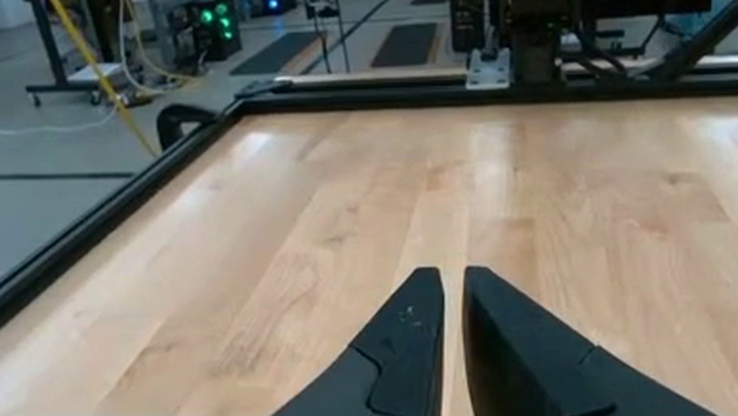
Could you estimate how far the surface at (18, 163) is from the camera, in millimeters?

The camera is 3488mm from the surface at (18, 163).

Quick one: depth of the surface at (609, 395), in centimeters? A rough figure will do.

6cm, roughly.

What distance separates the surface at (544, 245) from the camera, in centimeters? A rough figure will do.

The depth is 44cm.

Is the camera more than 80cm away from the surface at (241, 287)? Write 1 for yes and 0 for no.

0

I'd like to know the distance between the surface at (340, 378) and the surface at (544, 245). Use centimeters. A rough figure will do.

Close to 40cm.

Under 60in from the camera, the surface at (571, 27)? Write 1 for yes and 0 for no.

1

